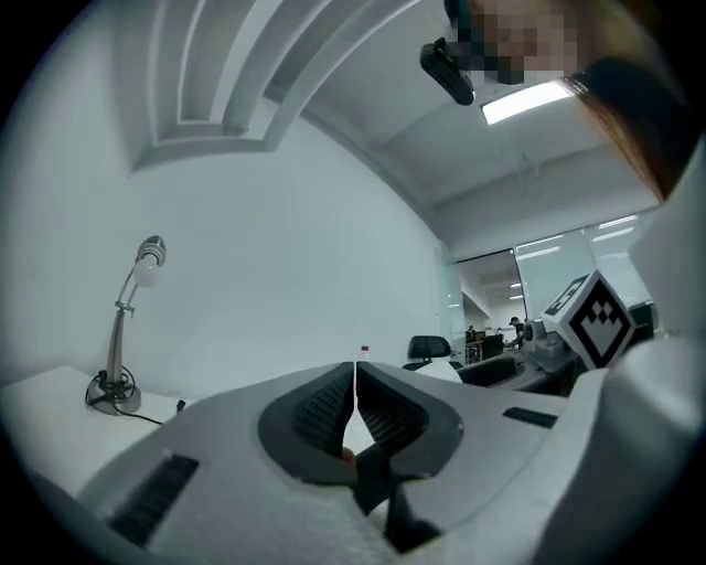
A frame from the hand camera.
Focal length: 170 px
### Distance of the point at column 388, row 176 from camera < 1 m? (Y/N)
N

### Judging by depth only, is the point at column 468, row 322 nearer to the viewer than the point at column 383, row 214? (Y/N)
N

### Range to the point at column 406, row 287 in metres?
~1.28 m

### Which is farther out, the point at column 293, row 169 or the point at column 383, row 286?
the point at column 383, row 286

